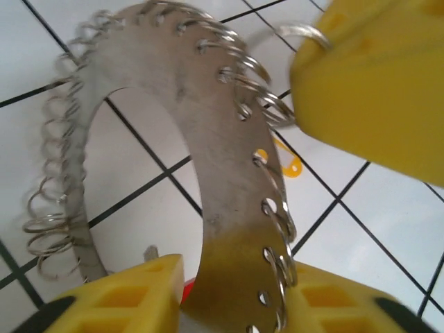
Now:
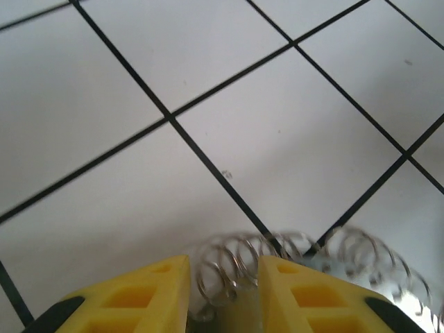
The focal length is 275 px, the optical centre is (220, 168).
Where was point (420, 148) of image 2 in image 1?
[182, 166]
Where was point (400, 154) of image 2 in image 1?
[161, 171]
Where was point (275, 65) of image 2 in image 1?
[59, 91]
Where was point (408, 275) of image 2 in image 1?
hidden
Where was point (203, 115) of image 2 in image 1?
out of view
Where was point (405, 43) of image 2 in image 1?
hidden
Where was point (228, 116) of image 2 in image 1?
out of view
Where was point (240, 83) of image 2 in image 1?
[15, 106]
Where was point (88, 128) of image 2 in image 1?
out of view
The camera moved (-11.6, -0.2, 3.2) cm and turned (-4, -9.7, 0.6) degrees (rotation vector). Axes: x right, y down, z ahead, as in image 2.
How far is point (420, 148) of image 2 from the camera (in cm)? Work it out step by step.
In image 1: (182, 166)
Lens distortion: small
Without the rotation = (182, 166) rotated by (4, 9.7, -0.6) degrees = (229, 147)
Shift in x = 229 − 420 = -191 px
Pixels from centre = 229 − 220 = 9 px
Depth = (focal length × move right − pixels from centre × move ahead) ÷ shift = (275 × (-11.6) − 9 × 3.2) ÷ (-191) = (-3190 − 28.8) ÷ (-191) = -3218.8 ÷ (-191) = 16.9 cm
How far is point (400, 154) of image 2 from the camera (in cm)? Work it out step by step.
In image 1: (161, 171)
Lens distortion: small
Without the rotation = (161, 171) rotated by (4, 9.7, -0.6) degrees = (208, 152)
Shift in x = 208 − 400 = -192 px
Pixels from centre = 208 − 220 = -12 px
Depth = (focal length × move right − pixels from centre × move ahead) ÷ shift = (275 × (-11.6) − (-12) × 3.2) ÷ (-192) = (-3190 − (-38.4)) ÷ (-192) = -3151.6 ÷ (-192) = 16.4 cm
